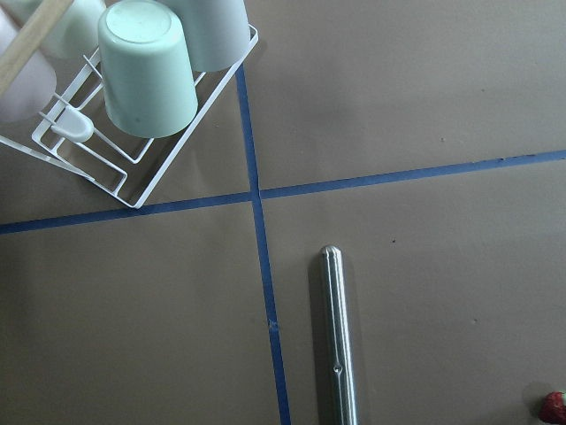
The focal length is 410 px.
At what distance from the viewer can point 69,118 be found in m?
0.274

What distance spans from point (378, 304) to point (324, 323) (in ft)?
0.195

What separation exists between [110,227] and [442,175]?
1.145ft

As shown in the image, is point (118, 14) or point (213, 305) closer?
point (118, 14)

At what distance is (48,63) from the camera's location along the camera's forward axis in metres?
0.348

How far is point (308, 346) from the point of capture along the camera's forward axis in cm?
41.4

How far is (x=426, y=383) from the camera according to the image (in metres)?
0.413

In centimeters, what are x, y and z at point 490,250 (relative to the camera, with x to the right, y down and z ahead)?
(21.5, 3.7, 42.7)

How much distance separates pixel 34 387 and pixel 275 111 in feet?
1.211

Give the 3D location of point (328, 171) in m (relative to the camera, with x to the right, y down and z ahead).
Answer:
(0.047, -0.046, 0.432)

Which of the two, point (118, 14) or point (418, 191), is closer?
point (118, 14)

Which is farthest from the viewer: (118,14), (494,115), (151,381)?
(494,115)

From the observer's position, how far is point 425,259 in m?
0.425

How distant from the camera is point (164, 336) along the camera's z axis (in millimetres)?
412

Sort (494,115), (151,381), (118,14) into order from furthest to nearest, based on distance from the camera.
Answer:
(494,115)
(151,381)
(118,14)

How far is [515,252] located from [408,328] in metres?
0.138

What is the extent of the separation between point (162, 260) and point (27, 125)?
0.664 feet

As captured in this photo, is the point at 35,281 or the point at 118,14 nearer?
the point at 118,14

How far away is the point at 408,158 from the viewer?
0.435 meters

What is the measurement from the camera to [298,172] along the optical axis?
431 mm

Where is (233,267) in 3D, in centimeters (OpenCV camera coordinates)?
(-5.1, 5.4, 42.0)

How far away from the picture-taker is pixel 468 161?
436 millimetres

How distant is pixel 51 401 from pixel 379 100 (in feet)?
1.487
